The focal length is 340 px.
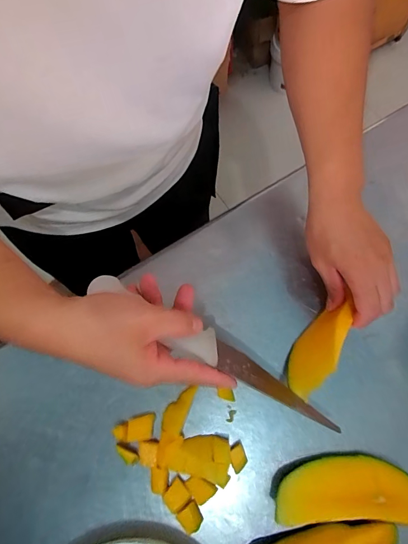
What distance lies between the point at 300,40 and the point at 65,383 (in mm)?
396

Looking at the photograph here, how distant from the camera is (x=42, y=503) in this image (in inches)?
13.07

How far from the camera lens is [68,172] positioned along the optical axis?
0.955 ft

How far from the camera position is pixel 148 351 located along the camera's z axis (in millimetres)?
251

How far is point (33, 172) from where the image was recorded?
27.5 centimetres

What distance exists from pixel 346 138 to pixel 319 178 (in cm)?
4.1

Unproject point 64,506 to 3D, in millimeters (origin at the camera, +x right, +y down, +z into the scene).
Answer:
(-127, 213, 331)

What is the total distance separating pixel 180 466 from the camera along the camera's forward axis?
32.4cm

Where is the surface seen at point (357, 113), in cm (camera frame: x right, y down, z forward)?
(14.0, -14.5, 29.6)

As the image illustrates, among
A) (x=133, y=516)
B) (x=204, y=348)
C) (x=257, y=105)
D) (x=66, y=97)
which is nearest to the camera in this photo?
(x=66, y=97)

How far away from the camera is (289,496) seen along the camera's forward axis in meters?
0.304

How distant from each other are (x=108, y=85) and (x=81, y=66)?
23mm

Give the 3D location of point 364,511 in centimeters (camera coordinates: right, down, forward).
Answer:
(13.5, 19.9, 29.3)

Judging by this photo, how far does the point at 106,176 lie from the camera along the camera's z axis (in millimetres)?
322

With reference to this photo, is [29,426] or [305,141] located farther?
[29,426]

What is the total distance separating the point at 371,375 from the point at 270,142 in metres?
1.113

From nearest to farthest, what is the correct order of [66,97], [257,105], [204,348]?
[66,97]
[204,348]
[257,105]

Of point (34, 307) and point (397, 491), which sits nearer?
point (34, 307)

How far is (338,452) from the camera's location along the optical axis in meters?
0.331

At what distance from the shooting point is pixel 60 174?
0.950 ft

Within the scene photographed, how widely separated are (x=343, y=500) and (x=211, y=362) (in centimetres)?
16.5

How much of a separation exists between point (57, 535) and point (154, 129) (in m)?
0.374

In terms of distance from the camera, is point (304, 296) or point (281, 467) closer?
point (281, 467)
